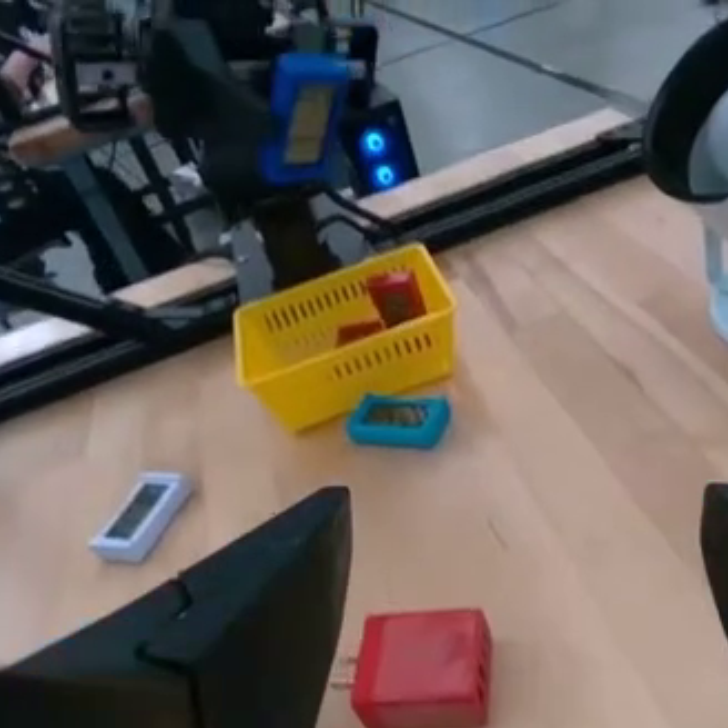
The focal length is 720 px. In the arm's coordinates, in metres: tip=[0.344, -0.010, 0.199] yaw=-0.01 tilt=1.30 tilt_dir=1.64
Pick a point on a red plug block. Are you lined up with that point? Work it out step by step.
Red plug block: pixel (422, 658)
Going straight down, the gripper lands: below the picture
Gap right in the picture ≈ -0.079 m
Gap up in the picture ≈ 0.107 m
Picture right, in the arm's axes = (cos(yaw), sin(yaw)) = (cos(-0.01), sin(-0.01)) = (1.000, -0.010)
Picture up, in the arm's axes = (-sin(yaw), cos(yaw)) = (0.010, 1.000)
Move = gap right * picture right + gap up * picture up = -0.079 * (1.000, -0.010) + 0.107 * (0.010, 1.000) = (-0.078, 0.108) m
Target = tip + move = (0.344, -0.010) + (-0.078, 0.108) = (0.266, 0.098) m
Length of the move = sqrt((-0.078)^2 + 0.108^2) = 0.133 m
Lined up (within 0.02 m)? 0.133 >= 0.02, so no
